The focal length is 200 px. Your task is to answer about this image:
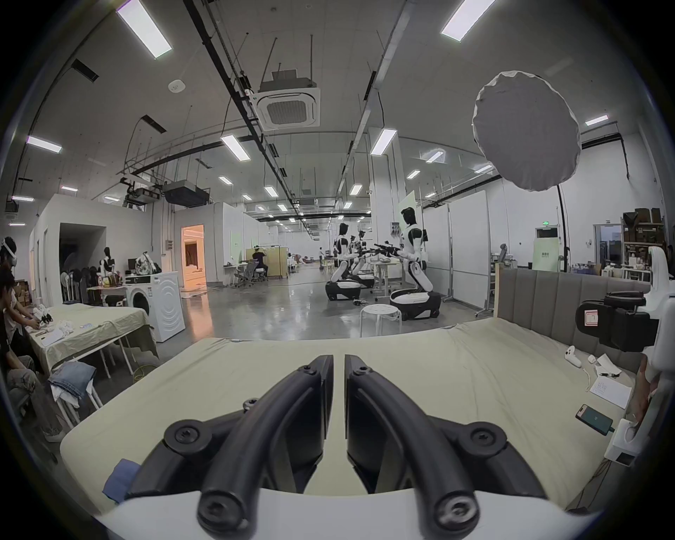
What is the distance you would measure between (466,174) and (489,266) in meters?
8.023

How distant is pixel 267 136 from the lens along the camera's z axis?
5737 mm

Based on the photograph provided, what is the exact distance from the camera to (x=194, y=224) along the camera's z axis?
6255 millimetres

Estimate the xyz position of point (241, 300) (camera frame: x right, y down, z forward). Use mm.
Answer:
(-2387, 729, 4569)

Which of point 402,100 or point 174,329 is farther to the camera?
point 402,100

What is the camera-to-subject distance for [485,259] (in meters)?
2.402

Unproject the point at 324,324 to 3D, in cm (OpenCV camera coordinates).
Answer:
(-19.4, 76.7, 280.6)

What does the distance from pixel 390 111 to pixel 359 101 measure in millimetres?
1081

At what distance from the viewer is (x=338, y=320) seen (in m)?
2.940

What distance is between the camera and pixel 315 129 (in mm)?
5694

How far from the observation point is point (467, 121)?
438.7 centimetres

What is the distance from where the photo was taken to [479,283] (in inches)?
102.15

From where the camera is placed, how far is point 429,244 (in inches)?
162.49

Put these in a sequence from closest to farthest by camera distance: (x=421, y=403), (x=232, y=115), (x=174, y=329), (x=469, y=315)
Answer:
(x=421, y=403) < (x=174, y=329) < (x=469, y=315) < (x=232, y=115)

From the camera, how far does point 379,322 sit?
1565 millimetres

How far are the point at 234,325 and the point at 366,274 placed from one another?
12.144 feet

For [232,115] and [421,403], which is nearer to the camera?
[421,403]

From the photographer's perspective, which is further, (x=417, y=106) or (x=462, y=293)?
(x=417, y=106)

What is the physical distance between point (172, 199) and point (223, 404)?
295.58 inches

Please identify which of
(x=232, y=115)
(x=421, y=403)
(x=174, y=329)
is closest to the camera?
(x=421, y=403)

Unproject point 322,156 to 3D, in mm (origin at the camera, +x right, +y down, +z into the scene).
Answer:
(-618, -4653, 7253)

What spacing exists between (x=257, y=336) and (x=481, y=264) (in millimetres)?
3344

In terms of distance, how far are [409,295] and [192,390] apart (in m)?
2.630
